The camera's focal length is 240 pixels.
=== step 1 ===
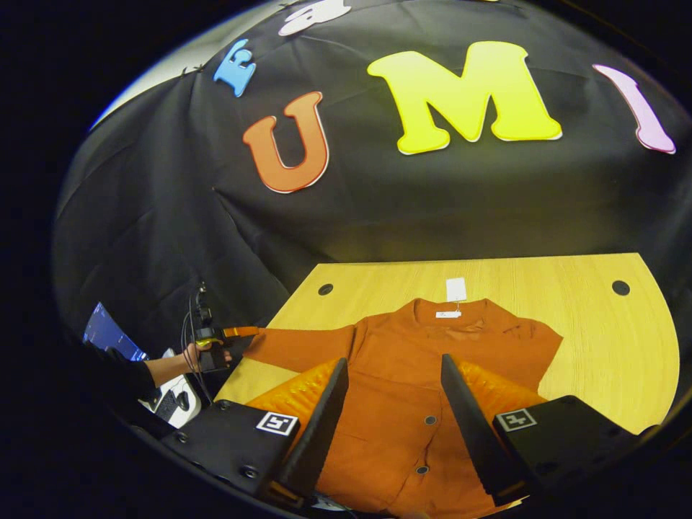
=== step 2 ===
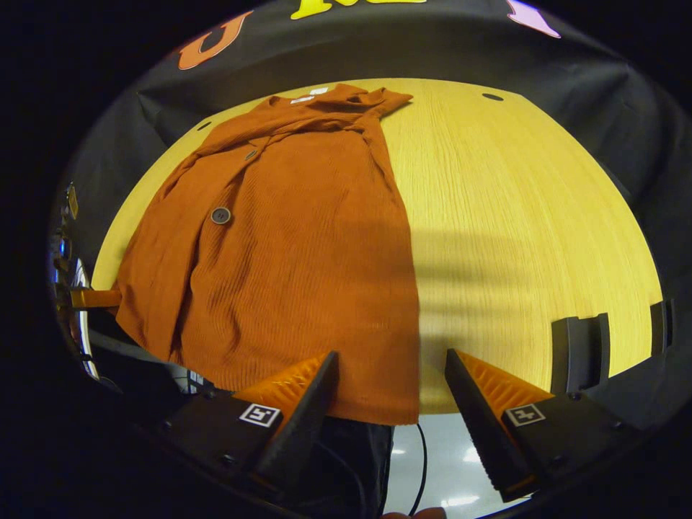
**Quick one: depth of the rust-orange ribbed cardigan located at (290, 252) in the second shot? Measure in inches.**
About 7.4 inches

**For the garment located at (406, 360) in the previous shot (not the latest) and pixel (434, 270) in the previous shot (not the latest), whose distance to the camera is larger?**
Pixel (434, 270) in the previous shot (not the latest)

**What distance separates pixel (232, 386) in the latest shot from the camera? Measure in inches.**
About 5.1 inches

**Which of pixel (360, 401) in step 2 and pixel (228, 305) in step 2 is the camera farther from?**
Pixel (228, 305) in step 2

